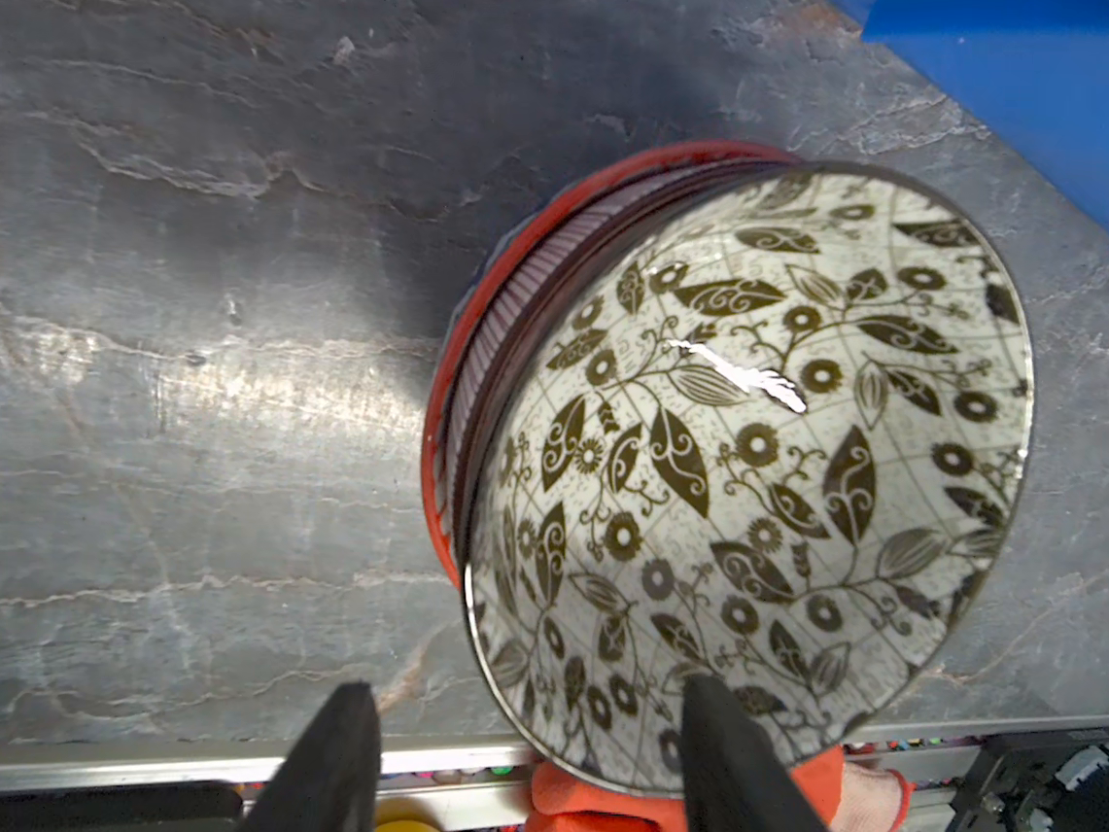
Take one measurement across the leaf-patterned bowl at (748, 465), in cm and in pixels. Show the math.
Physical span ~ 11.4 cm
Edges: (565, 766), (920, 187)
Span in pixels = sqrt((920 - 565)**2 + (766 - 187)**2) = 679 px
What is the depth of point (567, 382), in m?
0.150
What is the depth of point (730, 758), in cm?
7.7
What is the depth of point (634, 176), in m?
0.123
